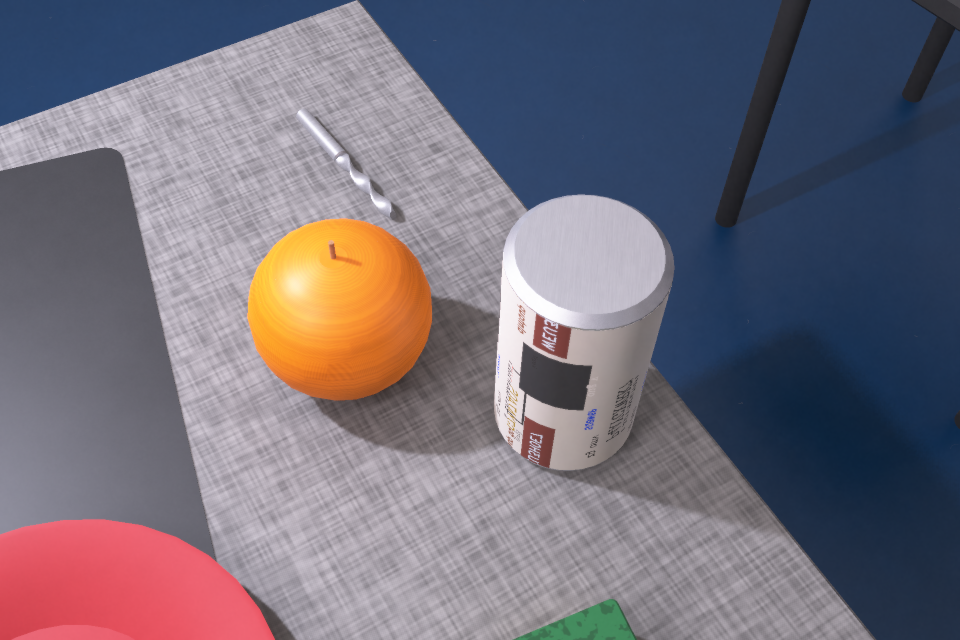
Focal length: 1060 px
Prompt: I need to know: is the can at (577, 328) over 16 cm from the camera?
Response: Yes.

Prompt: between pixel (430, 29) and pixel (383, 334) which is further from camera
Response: Pixel (430, 29).

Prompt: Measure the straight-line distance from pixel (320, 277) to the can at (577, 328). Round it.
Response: ~12 cm.

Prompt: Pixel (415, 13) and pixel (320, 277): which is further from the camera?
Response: Pixel (415, 13).

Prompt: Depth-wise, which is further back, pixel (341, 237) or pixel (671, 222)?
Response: Pixel (671, 222).

